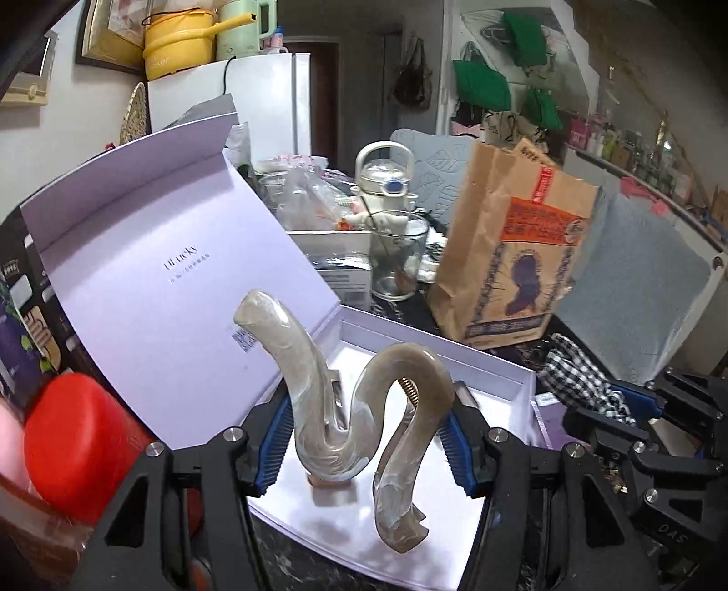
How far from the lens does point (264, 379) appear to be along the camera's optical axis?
22.1 centimetres

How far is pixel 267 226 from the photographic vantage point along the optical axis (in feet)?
0.873

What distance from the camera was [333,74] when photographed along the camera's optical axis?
267.8 cm

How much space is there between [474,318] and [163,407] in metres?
0.307

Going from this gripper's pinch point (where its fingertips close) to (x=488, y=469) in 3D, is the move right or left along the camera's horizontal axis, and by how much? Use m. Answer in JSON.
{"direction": "right", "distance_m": 0.037}

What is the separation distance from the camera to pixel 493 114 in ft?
4.812

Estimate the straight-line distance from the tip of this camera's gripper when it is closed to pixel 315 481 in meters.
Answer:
0.139

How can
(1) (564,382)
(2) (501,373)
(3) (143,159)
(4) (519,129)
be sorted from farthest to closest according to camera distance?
(4) (519,129), (2) (501,373), (3) (143,159), (1) (564,382)

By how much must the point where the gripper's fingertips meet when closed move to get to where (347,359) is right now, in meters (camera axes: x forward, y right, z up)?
(0.187, -0.017, -0.025)

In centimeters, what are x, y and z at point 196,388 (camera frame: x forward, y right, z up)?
(17.9, -12.6, -6.1)

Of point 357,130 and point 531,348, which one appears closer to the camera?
point 531,348

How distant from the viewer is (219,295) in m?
0.213

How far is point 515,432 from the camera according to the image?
0.221 metres

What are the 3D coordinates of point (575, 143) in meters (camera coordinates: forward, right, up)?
(1.060, 1.250, 0.965)

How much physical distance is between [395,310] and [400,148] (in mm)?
255

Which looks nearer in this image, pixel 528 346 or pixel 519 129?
pixel 528 346

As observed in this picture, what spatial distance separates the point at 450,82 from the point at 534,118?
2.759ft

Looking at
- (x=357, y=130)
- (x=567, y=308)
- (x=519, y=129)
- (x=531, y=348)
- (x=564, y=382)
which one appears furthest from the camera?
(x=357, y=130)

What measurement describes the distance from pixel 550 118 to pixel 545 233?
2.356m

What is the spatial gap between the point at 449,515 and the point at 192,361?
249 millimetres

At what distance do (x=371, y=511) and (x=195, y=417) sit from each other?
0.162 meters

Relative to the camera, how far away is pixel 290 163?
0.692 m

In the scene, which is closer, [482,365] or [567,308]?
[482,365]

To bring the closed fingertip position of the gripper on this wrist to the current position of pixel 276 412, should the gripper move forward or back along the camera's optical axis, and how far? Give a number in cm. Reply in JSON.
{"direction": "back", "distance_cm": 4.3}

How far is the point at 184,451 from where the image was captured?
6.7cm

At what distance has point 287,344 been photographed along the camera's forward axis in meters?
0.095

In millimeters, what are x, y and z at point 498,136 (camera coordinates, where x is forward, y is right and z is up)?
(1716, 1079, 1362)
